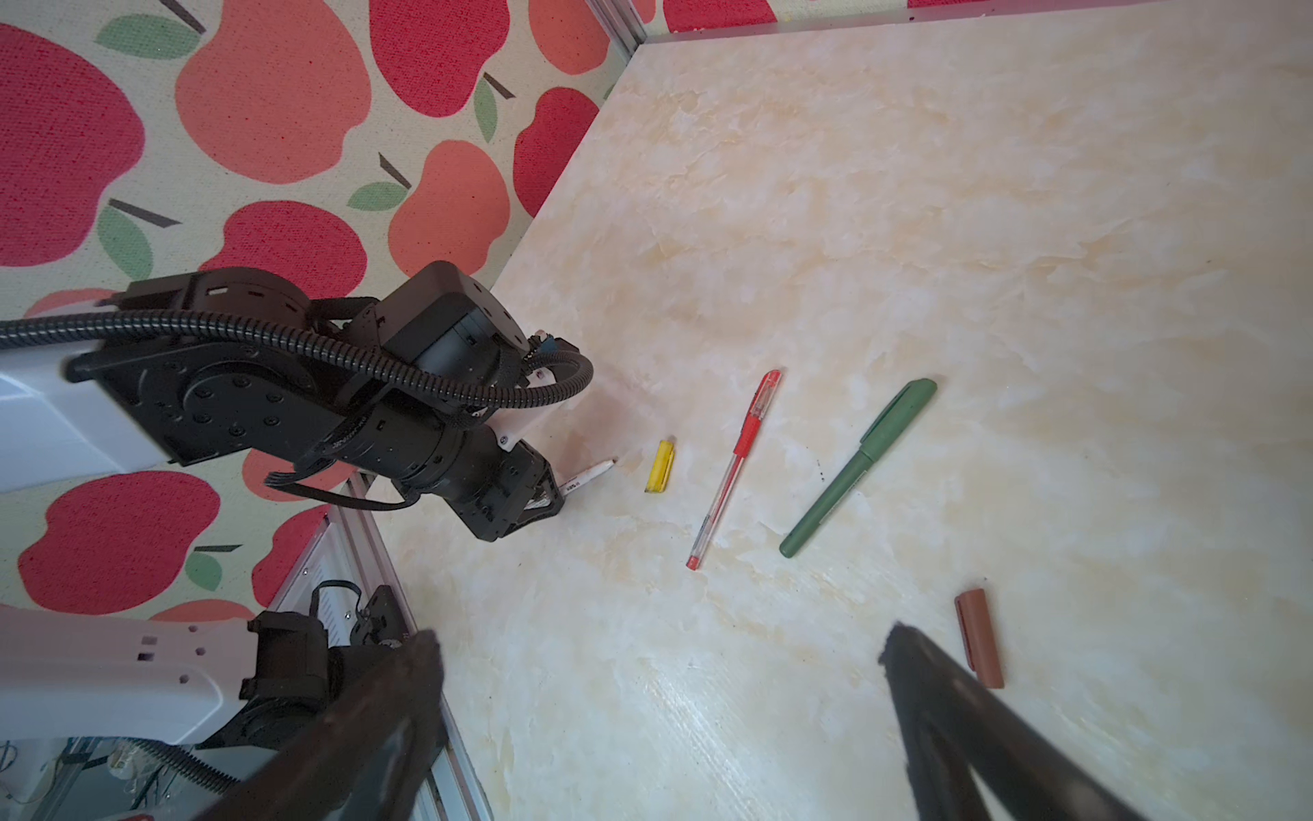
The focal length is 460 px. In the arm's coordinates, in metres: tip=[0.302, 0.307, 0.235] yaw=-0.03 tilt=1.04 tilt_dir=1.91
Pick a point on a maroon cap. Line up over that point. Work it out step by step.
Maroon cap: pixel (979, 638)
Spot straight below the gripper: (864, 655)
Gap right in the image ≈ 0.058 m
Gap up in the image ≈ 0.008 m
Image right, in the arm's axes = (cos(yaw), sin(yaw)) = (cos(-0.03), sin(-0.03)) = (1.000, -0.030)
Image up, in the arm's axes = (-sin(yaw), cos(yaw)) = (0.030, 1.000)
Move = gap right × image right + gap up × image up = 0.058 × (1.000, -0.030) + 0.008 × (0.030, 1.000) = (0.058, 0.006) m
Target = tip + move = (0.302, 0.307) + (0.058, 0.006) = (0.360, 0.313) m
Distance to move = √(0.058² + 0.006²) = 0.058 m
Already lined up (within 0.02 m)? 0.058 ≥ 0.02, so no
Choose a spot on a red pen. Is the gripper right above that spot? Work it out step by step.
Red pen: pixel (734, 463)
Spot straight below the gripper: (864, 655)
Gap right in the image ≈ -0.069 m
Gap up in the image ≈ 0.119 m
Image right, in the arm's axes = (cos(yaw), sin(yaw)) = (cos(-0.03), sin(-0.03)) = (1.000, -0.030)
Image up, in the arm's axes = (-sin(yaw), cos(yaw)) = (0.030, 1.000)
Move = gap right × image right + gap up × image up = -0.069 × (1.000, -0.030) + 0.119 × (0.030, 1.000) = (-0.065, 0.121) m
Target = tip + move = (0.302, 0.307) + (-0.065, 0.121) = (0.237, 0.428) m
Distance to move = √((-0.065)² + 0.121²) = 0.137 m
Lined up (within 0.02 m)? 0.137 ≥ 0.02, so no
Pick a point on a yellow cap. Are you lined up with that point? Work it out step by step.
Yellow cap: pixel (660, 466)
Spot straight below the gripper: (864, 655)
Gap right in the image ≈ -0.132 m
Gap up in the image ≈ 0.126 m
Image right, in the arm's axes = (cos(yaw), sin(yaw)) = (cos(-0.03), sin(-0.03)) = (1.000, -0.030)
Image up, in the arm's axes = (-sin(yaw), cos(yaw)) = (0.030, 1.000)
Move = gap right × image right + gap up × image up = -0.132 × (1.000, -0.030) + 0.126 × (0.030, 1.000) = (-0.128, 0.130) m
Target = tip + move = (0.302, 0.307) + (-0.128, 0.130) = (0.174, 0.437) m
Distance to move = √((-0.128)² + 0.130²) = 0.182 m
Lined up (within 0.02 m)? 0.182 ≥ 0.02, so no
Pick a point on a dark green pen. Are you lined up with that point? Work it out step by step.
Dark green pen: pixel (851, 474)
Spot straight below the gripper: (864, 655)
Gap right in the image ≈ 0.012 m, after correcting for the viewing angle (in raw pixels, the point is left of the landing spot)
Gap up in the image ≈ 0.095 m
Image right, in the arm's axes = (cos(yaw), sin(yaw)) = (cos(-0.03), sin(-0.03)) = (1.000, -0.030)
Image up, in the arm's axes = (-sin(yaw), cos(yaw)) = (0.030, 1.000)
Move = gap right × image right + gap up × image up = 0.012 × (1.000, -0.030) + 0.095 × (0.030, 1.000) = (0.015, 0.095) m
Target = tip + move = (0.302, 0.307) + (0.015, 0.095) = (0.317, 0.402) m
Distance to move = √(0.015² + 0.095²) = 0.096 m
Lined up (within 0.02 m)? 0.096 ≥ 0.02, so no
